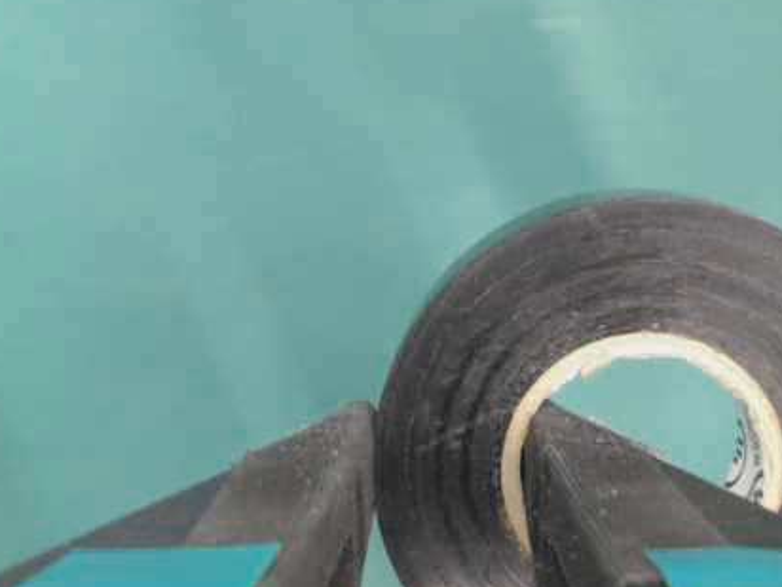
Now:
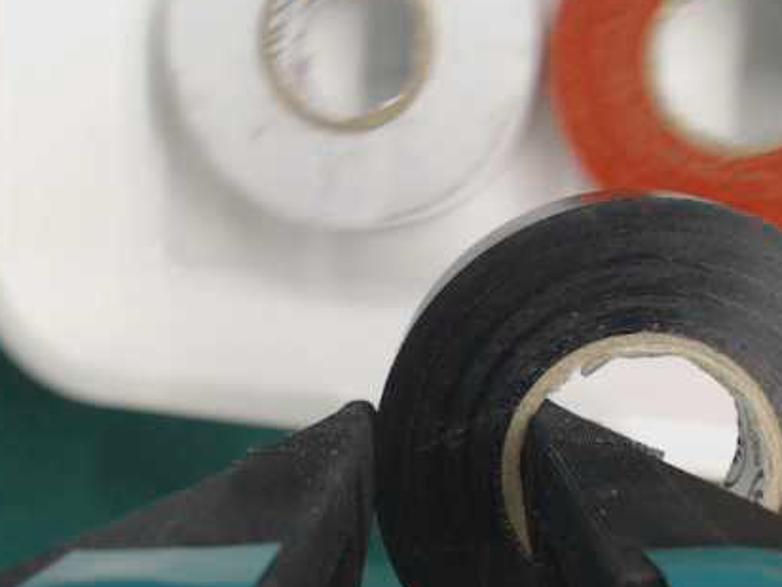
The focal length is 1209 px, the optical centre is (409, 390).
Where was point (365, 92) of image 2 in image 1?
out of view
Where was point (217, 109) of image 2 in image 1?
out of view
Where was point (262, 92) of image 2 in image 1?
out of view
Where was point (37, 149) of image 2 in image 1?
out of view
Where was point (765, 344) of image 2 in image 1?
moved
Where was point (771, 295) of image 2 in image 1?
moved
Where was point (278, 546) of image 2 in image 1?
on the gripper
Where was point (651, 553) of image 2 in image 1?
on the gripper
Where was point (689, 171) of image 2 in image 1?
out of view
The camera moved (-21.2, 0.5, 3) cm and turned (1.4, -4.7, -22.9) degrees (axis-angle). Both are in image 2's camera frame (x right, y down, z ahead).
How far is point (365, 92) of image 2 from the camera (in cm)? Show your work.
Match in image 1: out of view, so can't triangulate
Estimated depth ≈ 24.9 cm
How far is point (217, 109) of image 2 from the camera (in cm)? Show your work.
Match in image 1: out of view, so can't triangulate
Estimated depth ≈ 24.7 cm
